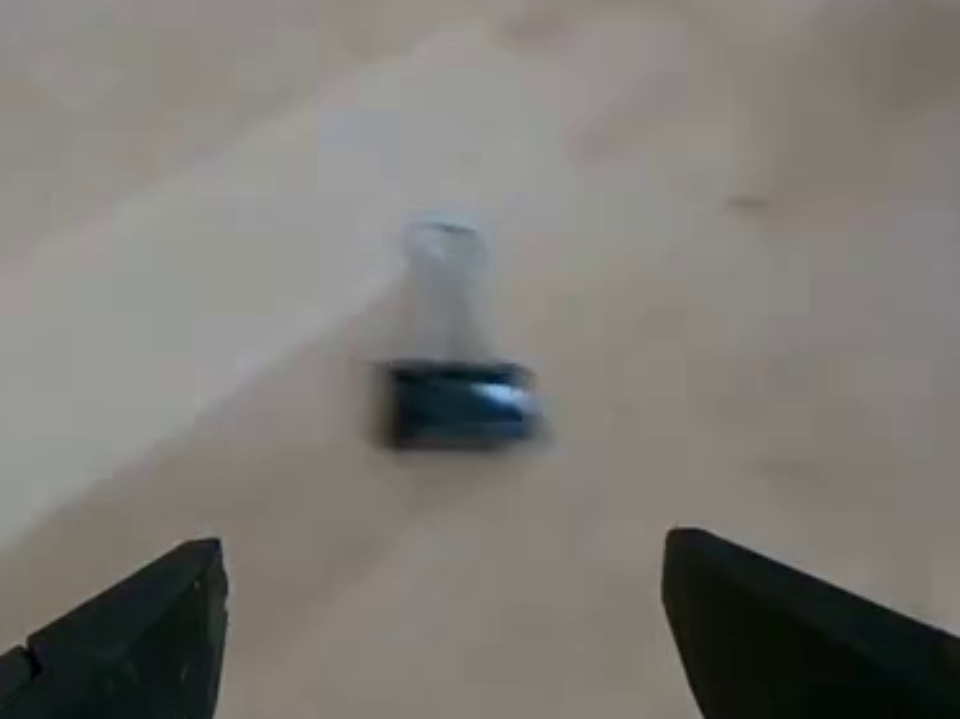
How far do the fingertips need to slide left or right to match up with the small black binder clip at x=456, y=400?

11 millimeters right.

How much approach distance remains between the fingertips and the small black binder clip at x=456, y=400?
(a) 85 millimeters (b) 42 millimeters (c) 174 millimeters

a

